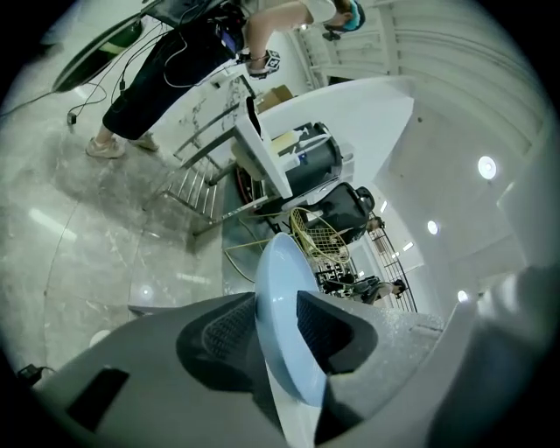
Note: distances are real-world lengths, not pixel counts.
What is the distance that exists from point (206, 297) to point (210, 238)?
37.5 centimetres

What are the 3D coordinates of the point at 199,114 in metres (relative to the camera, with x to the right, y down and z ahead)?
(-0.823, -1.187, 1.034)

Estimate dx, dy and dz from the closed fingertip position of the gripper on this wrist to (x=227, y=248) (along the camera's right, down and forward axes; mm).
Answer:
(-338, 91, 717)

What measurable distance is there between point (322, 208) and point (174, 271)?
1296mm

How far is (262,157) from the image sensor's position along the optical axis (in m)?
0.521

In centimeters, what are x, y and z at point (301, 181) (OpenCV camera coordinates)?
(22.7, -42.7, 122.4)

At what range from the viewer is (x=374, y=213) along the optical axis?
18.372ft

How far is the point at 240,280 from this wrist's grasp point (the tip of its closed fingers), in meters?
0.828

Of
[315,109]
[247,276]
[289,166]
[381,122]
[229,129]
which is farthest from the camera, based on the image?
[381,122]

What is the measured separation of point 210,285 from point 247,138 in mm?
778

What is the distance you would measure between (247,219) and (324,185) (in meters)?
0.909

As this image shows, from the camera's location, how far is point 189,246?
2.658 ft

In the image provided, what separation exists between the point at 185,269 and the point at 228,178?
2.741ft

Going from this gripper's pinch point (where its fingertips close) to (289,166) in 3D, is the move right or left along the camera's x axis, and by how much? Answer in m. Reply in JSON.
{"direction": "right", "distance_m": 0.061}

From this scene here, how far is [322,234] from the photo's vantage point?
44.54 inches

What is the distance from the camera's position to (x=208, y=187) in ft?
3.054

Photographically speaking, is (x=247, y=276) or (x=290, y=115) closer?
(x=247, y=276)

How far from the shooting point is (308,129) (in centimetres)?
114.3

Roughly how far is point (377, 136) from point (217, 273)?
342.3cm

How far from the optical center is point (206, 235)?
85.9 cm

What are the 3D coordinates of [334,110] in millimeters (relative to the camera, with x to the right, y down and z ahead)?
(603, -1224, 1077)

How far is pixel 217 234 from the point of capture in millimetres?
829

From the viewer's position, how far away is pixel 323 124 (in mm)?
1055

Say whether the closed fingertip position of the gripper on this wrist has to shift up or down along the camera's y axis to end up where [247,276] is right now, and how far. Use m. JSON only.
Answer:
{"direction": "down", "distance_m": 0.310}

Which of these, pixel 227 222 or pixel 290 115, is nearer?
pixel 227 222

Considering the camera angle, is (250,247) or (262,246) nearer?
(250,247)

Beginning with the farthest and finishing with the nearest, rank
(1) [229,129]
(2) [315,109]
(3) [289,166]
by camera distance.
(2) [315,109], (3) [289,166], (1) [229,129]
